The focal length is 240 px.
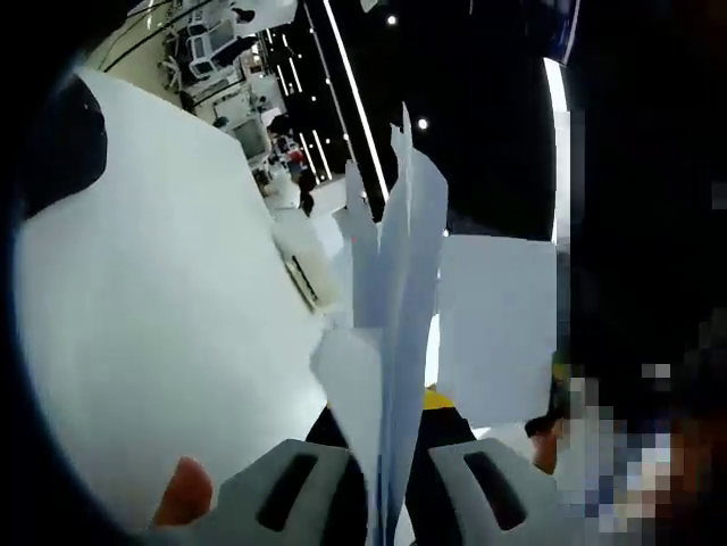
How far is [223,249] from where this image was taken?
0.256 m

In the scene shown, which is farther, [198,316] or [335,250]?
[335,250]

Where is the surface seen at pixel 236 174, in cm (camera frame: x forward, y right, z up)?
(51.6, -39.4, 26.7)

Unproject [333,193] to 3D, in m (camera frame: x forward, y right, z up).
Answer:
(5.050, -1.118, 1.781)

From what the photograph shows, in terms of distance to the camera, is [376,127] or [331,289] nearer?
[331,289]

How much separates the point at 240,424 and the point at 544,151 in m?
2.605

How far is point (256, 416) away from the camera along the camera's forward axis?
14.5 cm

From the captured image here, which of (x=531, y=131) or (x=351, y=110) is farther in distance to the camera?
(x=351, y=110)

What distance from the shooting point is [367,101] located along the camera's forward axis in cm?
339.5

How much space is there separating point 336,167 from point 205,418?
6.201 m

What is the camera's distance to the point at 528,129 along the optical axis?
1692 mm

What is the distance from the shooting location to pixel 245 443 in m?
0.110

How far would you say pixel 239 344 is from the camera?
19.0 cm

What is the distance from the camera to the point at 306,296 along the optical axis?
0.864 meters

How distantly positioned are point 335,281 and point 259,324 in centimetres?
68.9

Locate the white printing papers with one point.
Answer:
[392,284]

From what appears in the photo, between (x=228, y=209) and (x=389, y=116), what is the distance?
150.41 inches

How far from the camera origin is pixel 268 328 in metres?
0.303
